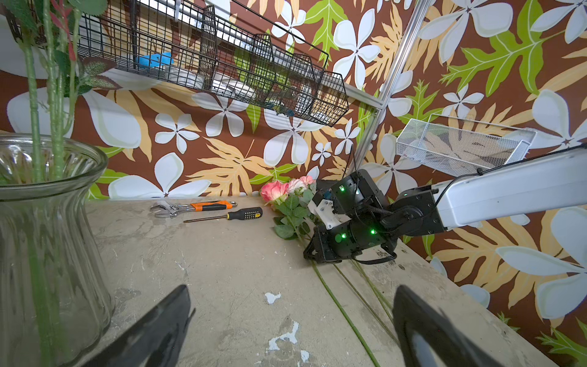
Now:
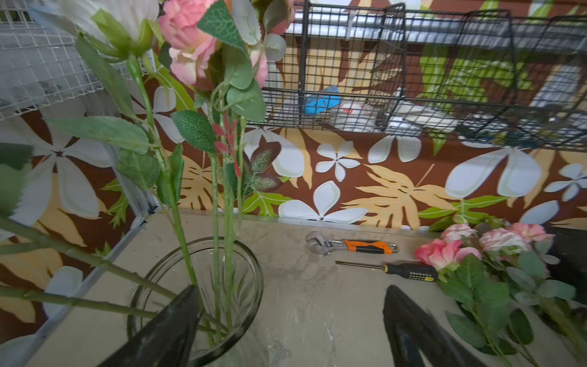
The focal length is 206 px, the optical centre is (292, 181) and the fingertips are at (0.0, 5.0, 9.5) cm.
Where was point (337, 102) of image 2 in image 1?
[168, 60]
